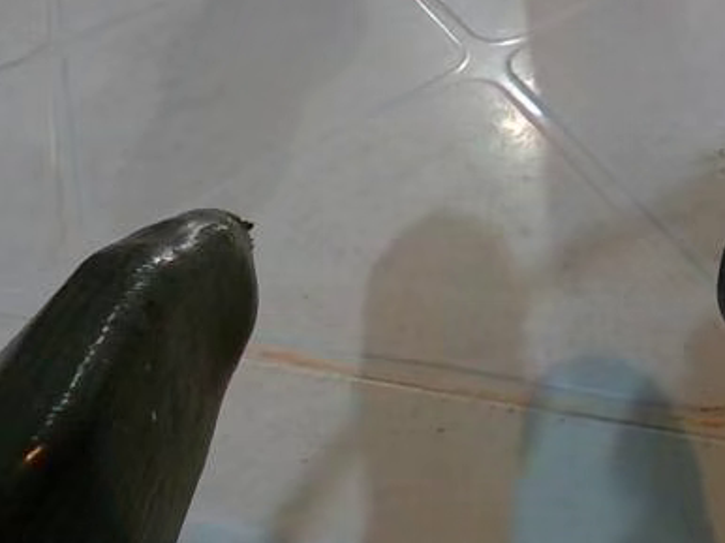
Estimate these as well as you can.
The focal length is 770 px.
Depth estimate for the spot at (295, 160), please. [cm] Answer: It's about 18.2 centimeters away.
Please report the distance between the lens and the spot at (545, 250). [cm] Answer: I'd say 14.4 centimeters.
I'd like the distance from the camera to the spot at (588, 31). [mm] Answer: It's 190 millimeters away.
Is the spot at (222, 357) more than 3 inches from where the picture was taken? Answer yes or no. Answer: Yes
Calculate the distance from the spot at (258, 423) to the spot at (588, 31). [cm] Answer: It comes to 12.9 centimeters.
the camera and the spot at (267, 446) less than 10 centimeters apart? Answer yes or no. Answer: No
